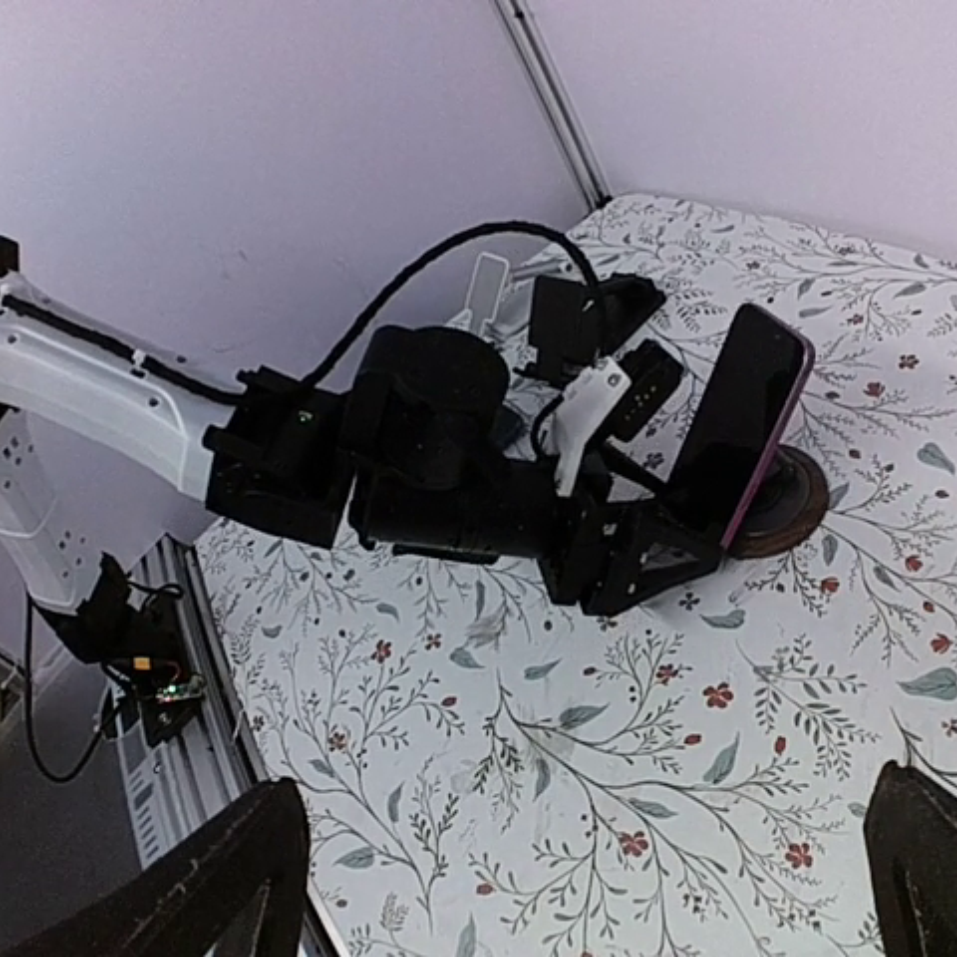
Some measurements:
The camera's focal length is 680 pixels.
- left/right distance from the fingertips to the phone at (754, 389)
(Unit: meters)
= right 0.102
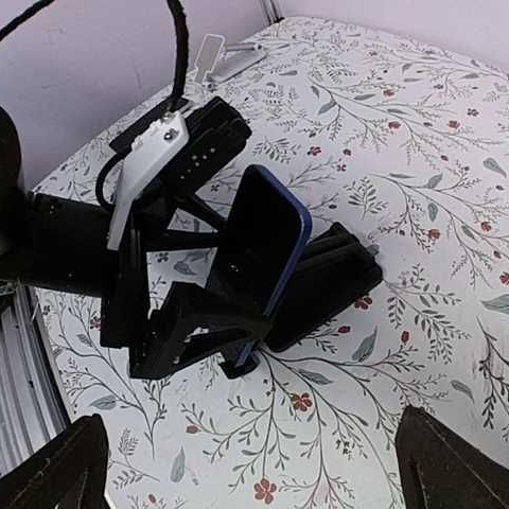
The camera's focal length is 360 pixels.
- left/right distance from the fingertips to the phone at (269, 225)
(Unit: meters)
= right 0.014
